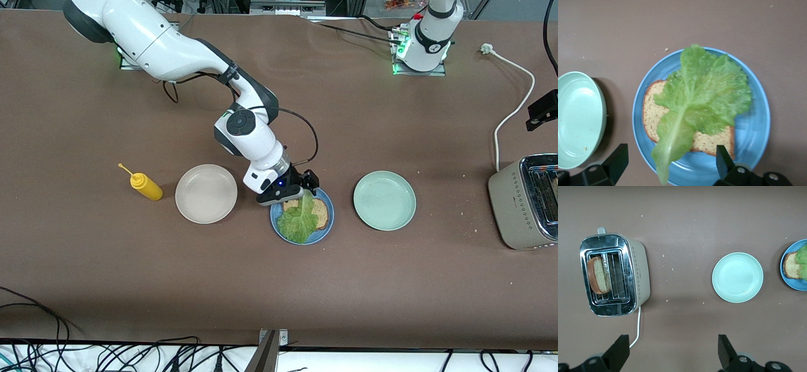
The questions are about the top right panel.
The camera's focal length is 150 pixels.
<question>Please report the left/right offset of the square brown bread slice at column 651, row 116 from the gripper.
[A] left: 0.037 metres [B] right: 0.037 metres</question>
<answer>[A]</answer>
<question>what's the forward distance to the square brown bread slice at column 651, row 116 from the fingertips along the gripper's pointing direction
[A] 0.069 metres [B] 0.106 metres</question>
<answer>[A]</answer>
